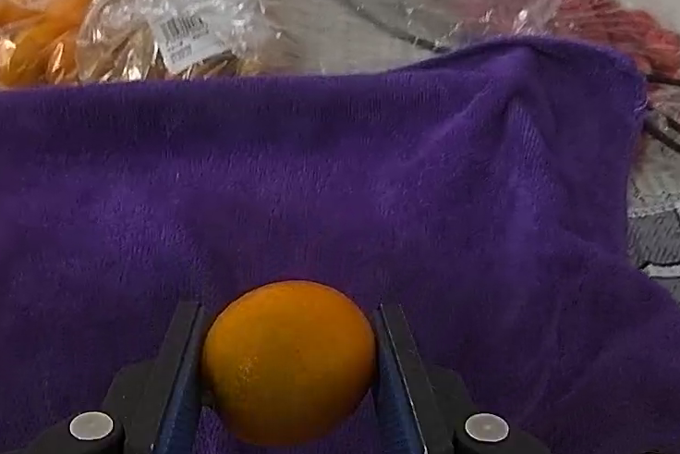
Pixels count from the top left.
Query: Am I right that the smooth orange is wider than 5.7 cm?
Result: no
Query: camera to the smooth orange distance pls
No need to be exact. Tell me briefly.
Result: About 9 cm from the camera.
